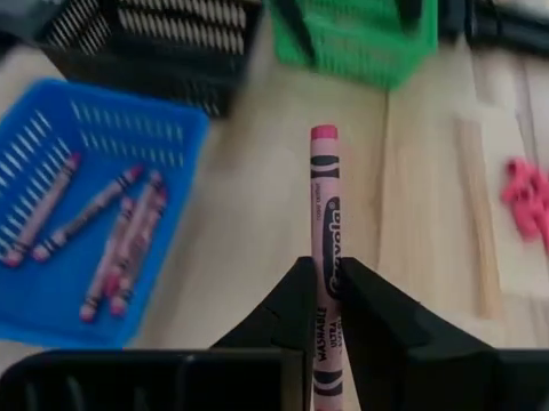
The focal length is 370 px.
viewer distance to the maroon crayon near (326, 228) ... 10.4 centimeters
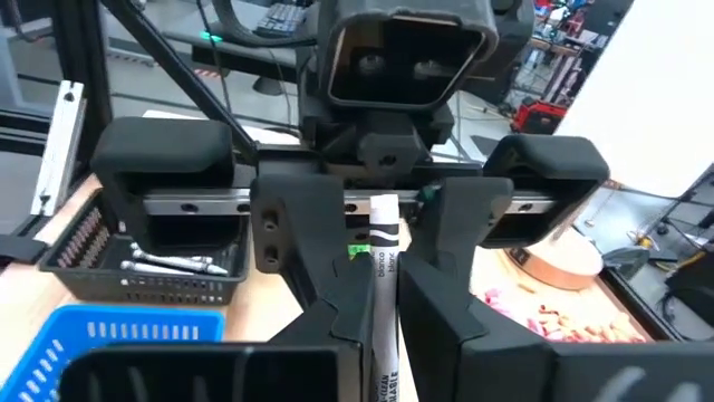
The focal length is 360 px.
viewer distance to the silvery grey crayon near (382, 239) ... 10.9 centimeters
